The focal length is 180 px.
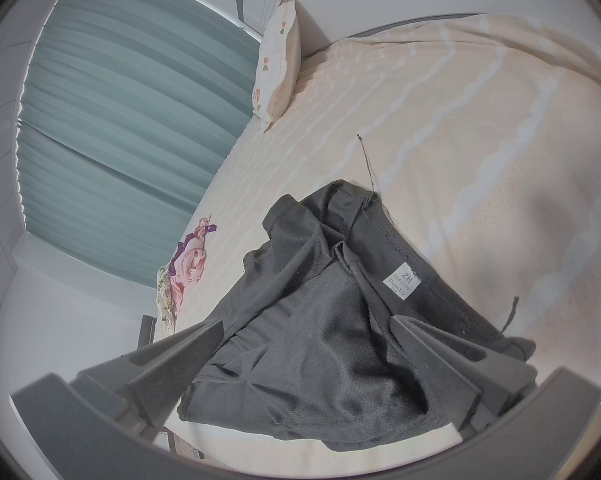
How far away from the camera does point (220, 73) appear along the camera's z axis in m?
0.982

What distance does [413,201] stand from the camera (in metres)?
0.130

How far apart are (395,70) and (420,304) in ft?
1.047

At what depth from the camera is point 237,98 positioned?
3.800ft

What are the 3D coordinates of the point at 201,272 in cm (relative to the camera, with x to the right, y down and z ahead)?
(-30.7, 10.3, 52.5)

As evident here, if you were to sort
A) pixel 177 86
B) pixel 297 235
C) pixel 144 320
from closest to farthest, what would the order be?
pixel 297 235
pixel 177 86
pixel 144 320

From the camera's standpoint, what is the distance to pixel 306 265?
0.165m

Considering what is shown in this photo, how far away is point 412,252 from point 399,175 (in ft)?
0.243

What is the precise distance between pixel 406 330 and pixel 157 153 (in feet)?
6.209

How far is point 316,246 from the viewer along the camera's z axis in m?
0.159

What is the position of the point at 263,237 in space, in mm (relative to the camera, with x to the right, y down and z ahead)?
(-60, -4, 296)

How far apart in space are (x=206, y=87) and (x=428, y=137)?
5.271ft

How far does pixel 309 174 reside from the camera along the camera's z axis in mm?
258

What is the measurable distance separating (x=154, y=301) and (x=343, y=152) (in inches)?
123.82

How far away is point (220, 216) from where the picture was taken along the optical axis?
22.79 inches

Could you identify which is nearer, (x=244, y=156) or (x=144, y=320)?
(x=244, y=156)

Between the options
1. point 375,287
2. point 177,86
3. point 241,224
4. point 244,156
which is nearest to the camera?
point 375,287

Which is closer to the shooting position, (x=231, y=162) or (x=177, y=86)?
(x=231, y=162)

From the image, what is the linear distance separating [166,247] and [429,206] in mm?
2446

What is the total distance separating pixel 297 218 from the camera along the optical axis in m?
0.179

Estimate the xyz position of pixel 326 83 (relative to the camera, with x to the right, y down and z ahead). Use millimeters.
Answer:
(63, -377, 351)

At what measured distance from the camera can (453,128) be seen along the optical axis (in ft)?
0.372

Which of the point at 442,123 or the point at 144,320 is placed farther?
the point at 144,320
